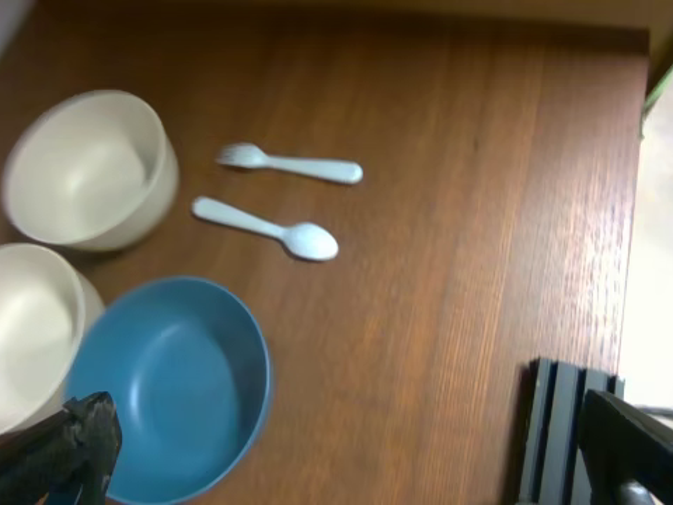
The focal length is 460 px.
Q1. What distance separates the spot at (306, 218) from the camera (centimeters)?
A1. Roughly 44.0 centimeters from the viewpoint.

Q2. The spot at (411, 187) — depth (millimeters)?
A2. Estimated at 433 millimeters.

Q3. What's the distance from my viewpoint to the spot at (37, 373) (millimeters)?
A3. About 430 millimeters from the camera.

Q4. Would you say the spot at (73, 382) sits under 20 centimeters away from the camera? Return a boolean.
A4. False

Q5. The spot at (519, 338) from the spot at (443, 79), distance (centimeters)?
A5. Around 27.4 centimeters, point to point.

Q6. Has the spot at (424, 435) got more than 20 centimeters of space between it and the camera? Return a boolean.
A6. True

